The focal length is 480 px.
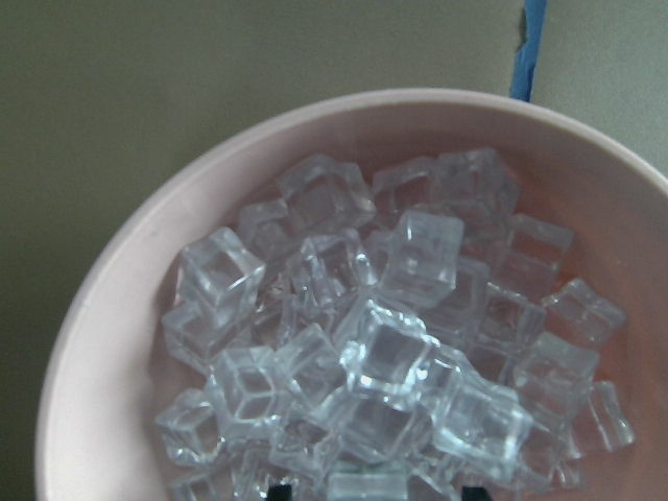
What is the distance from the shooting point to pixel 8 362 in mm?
219

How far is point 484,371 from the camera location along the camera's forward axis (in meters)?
0.172

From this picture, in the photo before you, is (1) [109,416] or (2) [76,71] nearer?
(1) [109,416]

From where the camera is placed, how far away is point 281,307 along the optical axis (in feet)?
0.575

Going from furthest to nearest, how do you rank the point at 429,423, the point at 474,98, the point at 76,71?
the point at 76,71, the point at 429,423, the point at 474,98

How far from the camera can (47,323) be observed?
0.718 ft

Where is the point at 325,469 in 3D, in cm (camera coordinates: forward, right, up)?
(16.2, -0.3, -7.4)

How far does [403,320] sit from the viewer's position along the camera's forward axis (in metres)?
0.147

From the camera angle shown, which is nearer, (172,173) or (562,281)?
(562,281)

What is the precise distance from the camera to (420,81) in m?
0.218

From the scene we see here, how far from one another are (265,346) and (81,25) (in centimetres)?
16.1

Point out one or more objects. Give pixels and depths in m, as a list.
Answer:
- pink bowl (115, 314): 0.138 m
- ice (386, 355): 0.137 m

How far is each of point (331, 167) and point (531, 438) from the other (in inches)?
4.60

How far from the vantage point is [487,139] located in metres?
0.141

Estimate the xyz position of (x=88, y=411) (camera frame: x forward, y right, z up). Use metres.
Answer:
(0.139, -0.071, -0.047)

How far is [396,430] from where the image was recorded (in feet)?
0.519

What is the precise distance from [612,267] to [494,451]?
0.250ft

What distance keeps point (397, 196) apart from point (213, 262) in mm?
66
